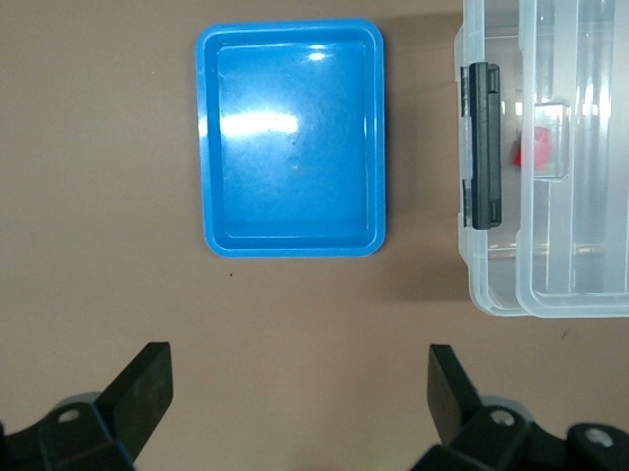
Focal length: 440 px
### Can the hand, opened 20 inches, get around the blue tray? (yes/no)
yes

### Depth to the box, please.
20.1 inches

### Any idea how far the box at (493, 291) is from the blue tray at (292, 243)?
11.4 inches

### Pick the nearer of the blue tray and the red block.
the red block

